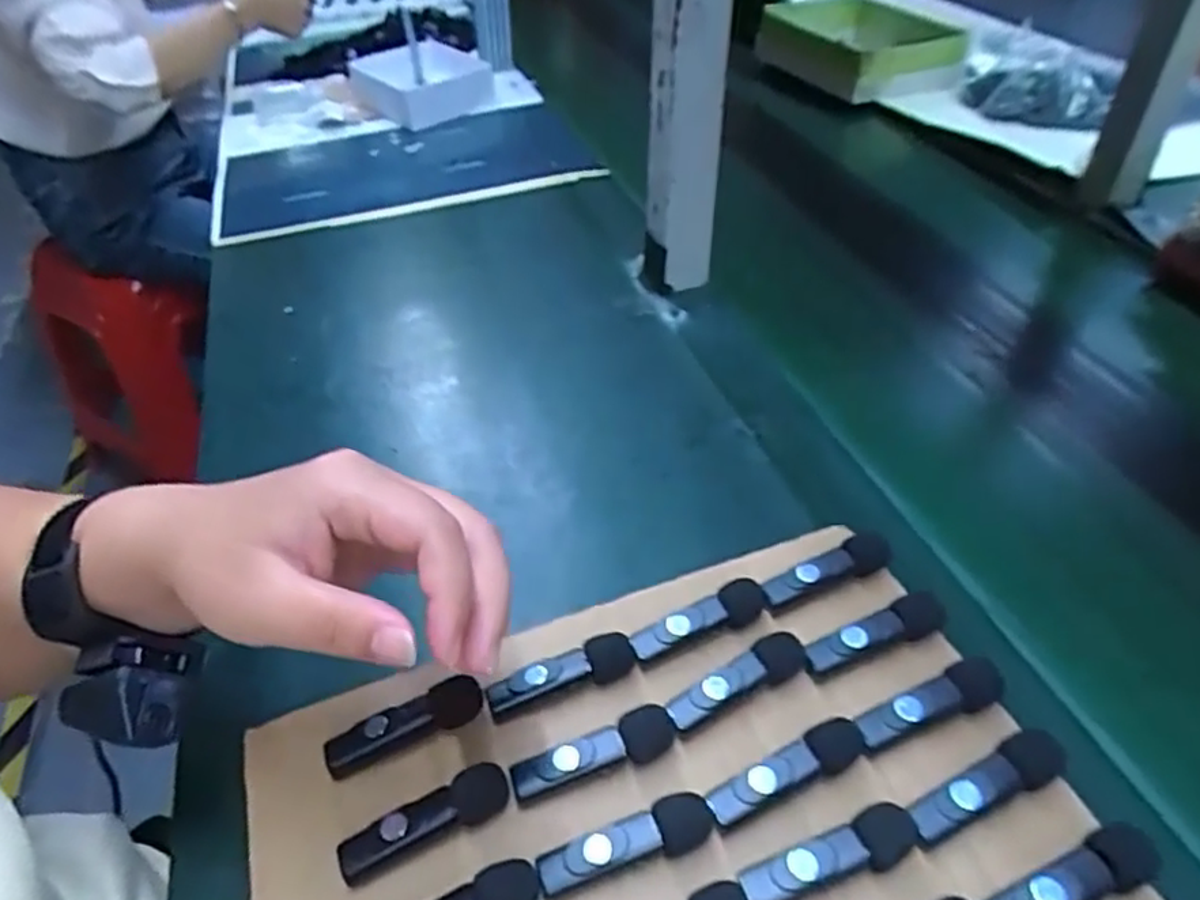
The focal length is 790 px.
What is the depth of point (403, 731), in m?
0.320
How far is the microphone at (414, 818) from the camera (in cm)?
29.8
